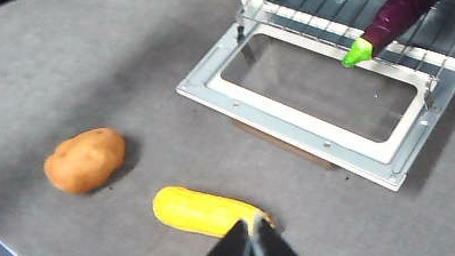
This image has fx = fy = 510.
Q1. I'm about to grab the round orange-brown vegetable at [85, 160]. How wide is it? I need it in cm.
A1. About 6.5 cm.

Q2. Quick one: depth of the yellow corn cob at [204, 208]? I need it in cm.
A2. About 53.3 cm.

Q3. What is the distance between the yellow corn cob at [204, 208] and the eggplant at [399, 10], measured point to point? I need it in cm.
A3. About 28.7 cm.

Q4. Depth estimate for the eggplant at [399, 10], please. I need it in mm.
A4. About 533 mm.

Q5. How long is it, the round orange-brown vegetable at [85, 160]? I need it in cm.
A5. About 9.5 cm.

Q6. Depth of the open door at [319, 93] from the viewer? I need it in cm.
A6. About 64.0 cm.

